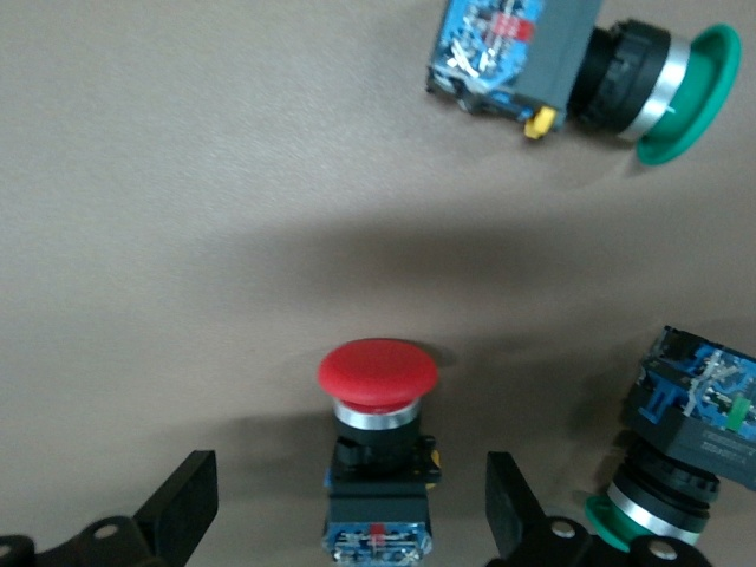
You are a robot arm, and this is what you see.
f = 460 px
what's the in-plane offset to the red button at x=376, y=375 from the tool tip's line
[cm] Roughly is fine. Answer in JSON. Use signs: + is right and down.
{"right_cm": 1, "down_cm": -3}
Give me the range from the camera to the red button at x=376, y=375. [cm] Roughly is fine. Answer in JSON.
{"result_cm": 15}
